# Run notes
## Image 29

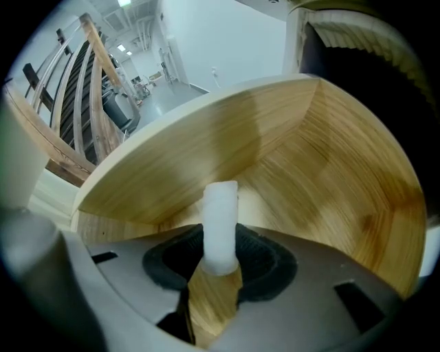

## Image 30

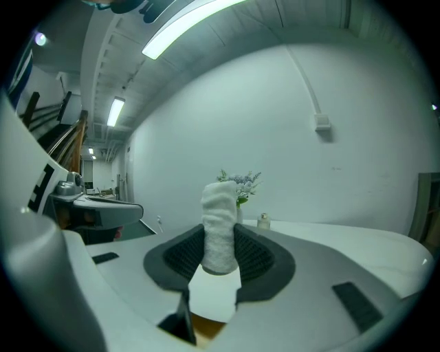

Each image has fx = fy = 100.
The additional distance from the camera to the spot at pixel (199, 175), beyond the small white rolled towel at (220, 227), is 79.3cm.
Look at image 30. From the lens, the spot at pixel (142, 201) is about 169.3cm away.
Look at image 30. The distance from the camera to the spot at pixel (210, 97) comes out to 82.8cm.
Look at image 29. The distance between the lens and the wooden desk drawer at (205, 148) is 7.1cm.
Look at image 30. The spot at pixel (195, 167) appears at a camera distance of 92.1cm.
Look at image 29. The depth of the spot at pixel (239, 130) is 7.5cm.
